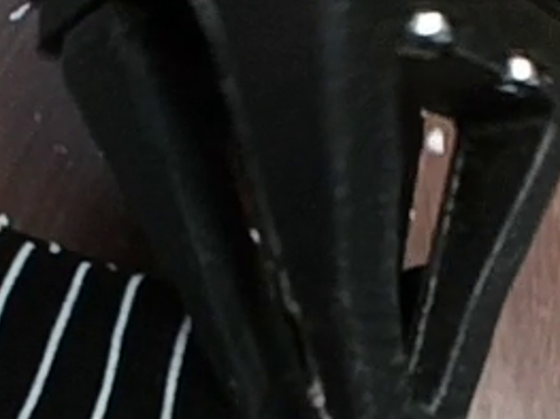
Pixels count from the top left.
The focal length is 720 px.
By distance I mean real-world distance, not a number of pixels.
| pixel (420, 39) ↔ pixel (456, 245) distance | 1.2 in. |
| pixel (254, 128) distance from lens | 3.1 in. |
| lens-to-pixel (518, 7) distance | 3.5 in. |
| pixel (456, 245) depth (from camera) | 3.8 in. |
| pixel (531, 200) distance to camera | 3.8 in. |
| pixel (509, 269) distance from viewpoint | 3.8 in. |
